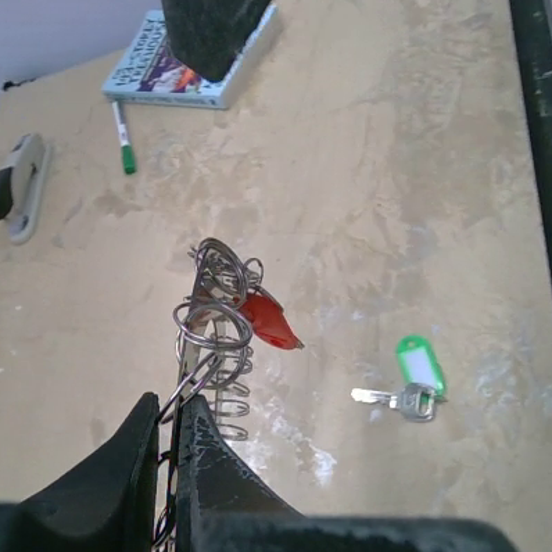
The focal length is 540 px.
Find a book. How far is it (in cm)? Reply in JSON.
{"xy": [147, 76], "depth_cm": 64.1}
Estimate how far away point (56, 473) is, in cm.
44.4
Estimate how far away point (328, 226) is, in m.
0.444
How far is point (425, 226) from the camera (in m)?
0.405
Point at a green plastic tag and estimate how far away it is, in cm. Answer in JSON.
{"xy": [415, 355], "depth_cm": 35.9}
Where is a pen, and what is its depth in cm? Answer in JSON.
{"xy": [129, 161], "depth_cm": 59.6}
